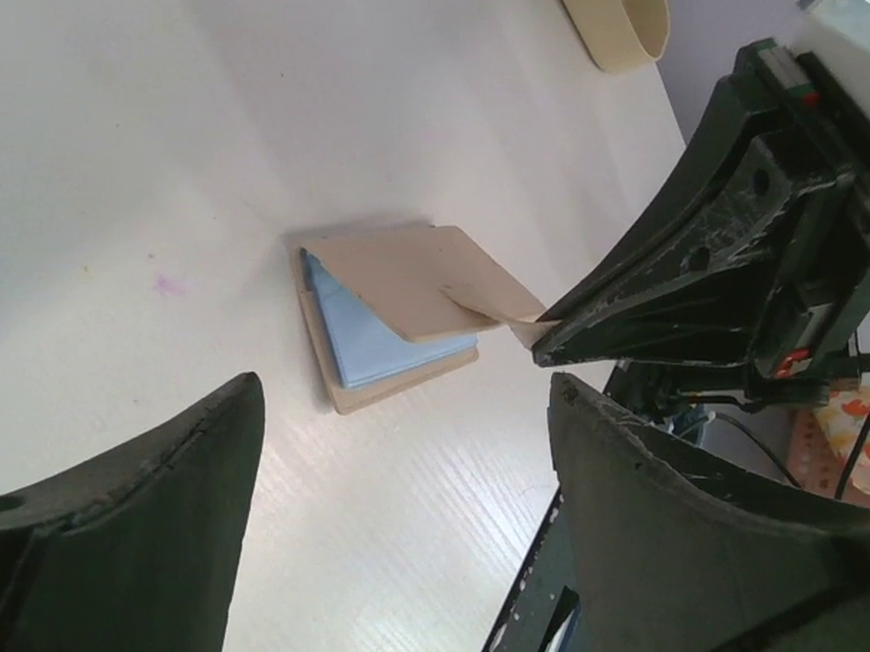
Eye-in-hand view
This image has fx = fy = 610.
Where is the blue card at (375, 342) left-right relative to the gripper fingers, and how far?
left by 0.6in
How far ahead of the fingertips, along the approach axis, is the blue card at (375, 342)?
3.8in
